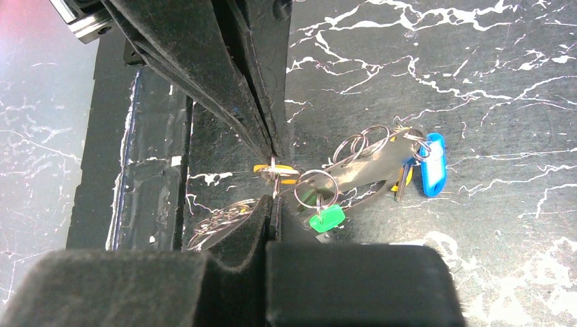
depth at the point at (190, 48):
80 millimetres
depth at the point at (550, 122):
207 millimetres
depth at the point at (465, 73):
230 millimetres
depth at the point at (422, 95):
235 millimetres
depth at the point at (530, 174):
202 millimetres
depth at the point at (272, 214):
114 millimetres
